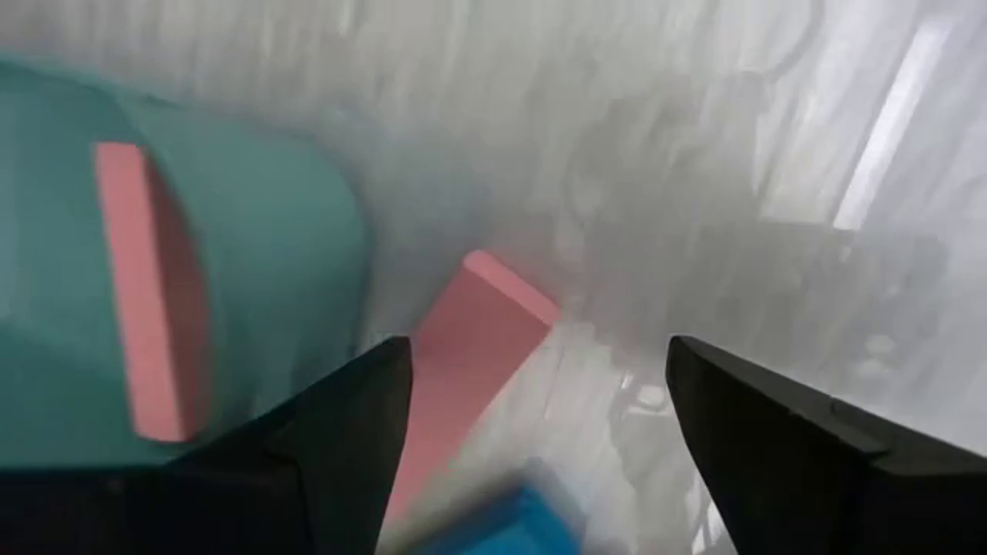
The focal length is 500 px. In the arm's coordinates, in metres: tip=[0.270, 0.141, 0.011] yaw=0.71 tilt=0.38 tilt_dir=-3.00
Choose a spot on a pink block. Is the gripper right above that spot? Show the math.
Pink block: pixel (461, 363)
Where the gripper would land: (558, 341)
Gap right in the image ≈ -0.020 m
Gap up in the image ≈ -0.003 m
Image right, in the arm's axes = (cos(yaw), sin(yaw)) = (cos(0.71), sin(0.71)) = (0.758, 0.652)
Image up, in the arm's axes = (-sin(yaw), cos(yaw)) = (-0.652, 0.758)
Move = gap right × image right + gap up × image up = -0.020 × (0.758, 0.652) + (-0.003) × (-0.652, 0.758) = (-0.013, -0.015) m
Target = tip + move = (0.270, 0.141) + (-0.013, -0.015) = (0.257, 0.126) m
Distance to move = √((-0.013)² + (-0.015)²) = 0.01985 m
Lined up (within 0.02 m)? 0.01985 < 0.02, so yes
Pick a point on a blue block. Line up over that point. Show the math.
Blue block: pixel (494, 523)
Where the gripper would land: (558, 341)
Gap right in the image ≈ -0.015 m
Gap up in the image ≈ -0.050 m
Image right, in the arm's axes = (cos(yaw), sin(yaw)) = (cos(0.71), sin(0.71)) = (0.758, 0.652)
Image up, in the arm's axes = (-sin(yaw), cos(yaw)) = (-0.652, 0.758)
Move = gap right × image right + gap up × image up = -0.015 × (0.758, 0.652) + (-0.050) × (-0.652, 0.758) = (0.021, -0.048) m
Target = tip + move = (0.270, 0.141) + (0.021, -0.048) = (0.291, 0.093) m
Distance to move = √(0.021² + (-0.048)²) = 0.052 m
Lined up already (within 0.02 m)? 0.052 ≥ 0.02, so no
